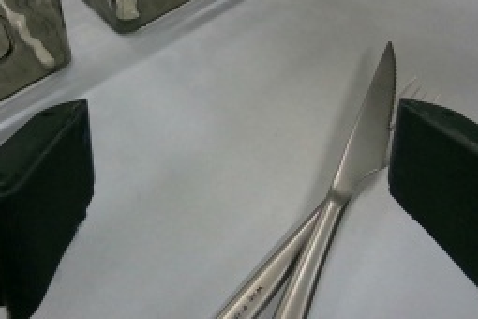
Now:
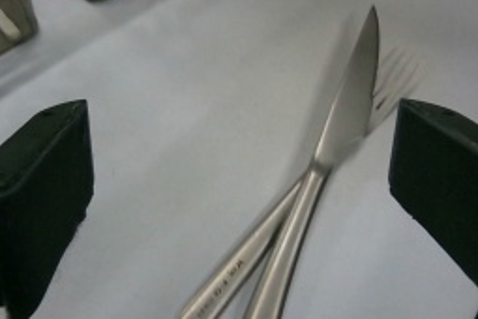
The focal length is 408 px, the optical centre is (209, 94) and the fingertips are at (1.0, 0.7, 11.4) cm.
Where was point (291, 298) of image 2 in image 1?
out of view
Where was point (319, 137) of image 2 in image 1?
[337, 168]
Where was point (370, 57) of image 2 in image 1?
[387, 90]
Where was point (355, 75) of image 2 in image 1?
[372, 108]
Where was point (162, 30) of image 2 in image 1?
[186, 61]
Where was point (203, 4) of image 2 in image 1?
[226, 37]
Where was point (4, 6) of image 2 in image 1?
[42, 38]
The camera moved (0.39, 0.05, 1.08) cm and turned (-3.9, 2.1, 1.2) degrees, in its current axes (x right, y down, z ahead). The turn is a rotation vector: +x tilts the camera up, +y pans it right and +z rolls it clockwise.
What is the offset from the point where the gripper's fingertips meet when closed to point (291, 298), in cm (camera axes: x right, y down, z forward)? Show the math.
In image 1: out of view, so can't triangulate
Depth by eye ≈ 18.1 cm
Right of the camera = (x − centre x) × depth / focal length = (291 − 209) × 18.1 / 408 = 3.6 cm
Down from the camera = (y − centre y) × depth / focal length = (298 − 94) × 18.1 / 408 = 9.1 cm
Offset = (right, down, depth) − fingertips = (3.6, 9.1, 18.1) − (1.0, 0.7, 11.4) = (2.6, 8.4, 6.7) cm
Would closing now pinch that exact spot? no
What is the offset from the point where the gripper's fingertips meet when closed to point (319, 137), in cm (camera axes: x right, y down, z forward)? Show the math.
In image 1: (337, 168)
Lens distortion: small
Without the rotation = (337, 168) rotated by (3.9, -2.1, -1.2) degrees = (321, 137)
Parallax in x = 321 − 319 = 2 px, too small to triangulate
Depth by eye ≈ 21.7 cm
Right of the camera = (x − centre x) × depth / focal length = (319 − 209) × 21.7 / 408 = 5.9 cm
Down from the camera = (y − centre y) × depth / focal length = (137 − 94) × 21.7 / 408 = 2.3 cm
Offset = (right, down, depth) − fingertips = (5.9, 2.3, 21.7) − (1.0, 0.7, 11.4) = (4.9, 1.6, 10.3) cm
Would closing now pinch that exact spot? no
